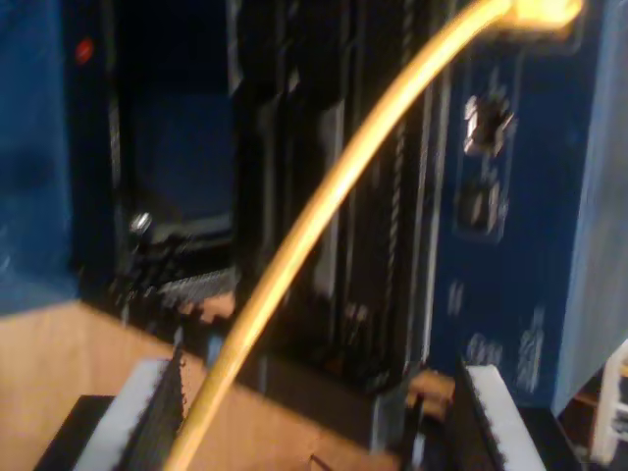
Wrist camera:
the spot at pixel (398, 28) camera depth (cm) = 18.4
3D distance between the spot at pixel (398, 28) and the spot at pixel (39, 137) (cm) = 20.1
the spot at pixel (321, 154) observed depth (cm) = 20.7
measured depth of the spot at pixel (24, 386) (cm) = 32.8
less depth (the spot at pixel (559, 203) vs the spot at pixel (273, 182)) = spot at pixel (559, 203)
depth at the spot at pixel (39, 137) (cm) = 29.9
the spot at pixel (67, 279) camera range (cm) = 32.1
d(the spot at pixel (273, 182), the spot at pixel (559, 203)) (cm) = 9.7
